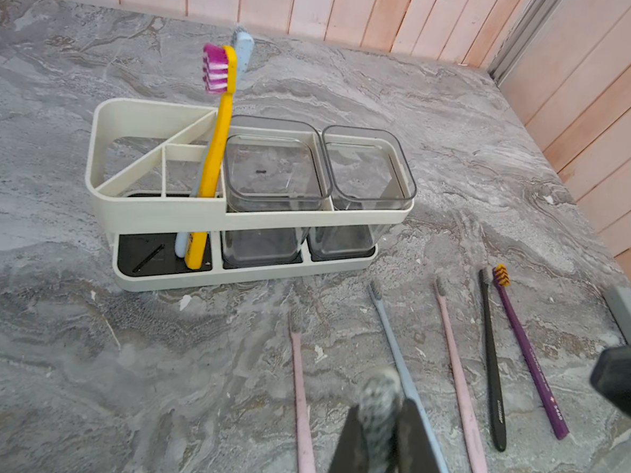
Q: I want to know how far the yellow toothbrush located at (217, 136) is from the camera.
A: approximately 23.2 cm
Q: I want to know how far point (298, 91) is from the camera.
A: approximately 48.8 cm
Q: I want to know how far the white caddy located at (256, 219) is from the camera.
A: approximately 26.3 cm
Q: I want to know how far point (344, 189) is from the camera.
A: approximately 28.3 cm
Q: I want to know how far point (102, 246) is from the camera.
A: approximately 32.9 cm
